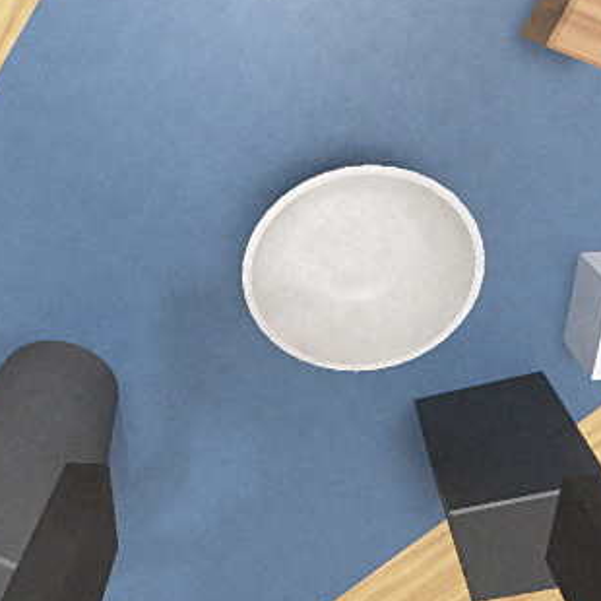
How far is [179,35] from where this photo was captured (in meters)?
0.186

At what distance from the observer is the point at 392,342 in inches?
9.47

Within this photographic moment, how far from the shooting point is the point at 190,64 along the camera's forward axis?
0.631ft

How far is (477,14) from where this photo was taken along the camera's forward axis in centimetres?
18.8

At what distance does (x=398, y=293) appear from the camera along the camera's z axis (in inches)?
9.60

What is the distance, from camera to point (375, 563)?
360mm

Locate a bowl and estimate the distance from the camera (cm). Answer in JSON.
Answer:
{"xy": [363, 268], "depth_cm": 24.1}

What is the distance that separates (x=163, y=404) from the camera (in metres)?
0.284

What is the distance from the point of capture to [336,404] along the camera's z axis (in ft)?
0.949

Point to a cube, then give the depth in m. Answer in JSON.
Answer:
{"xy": [586, 16], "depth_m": 0.169}
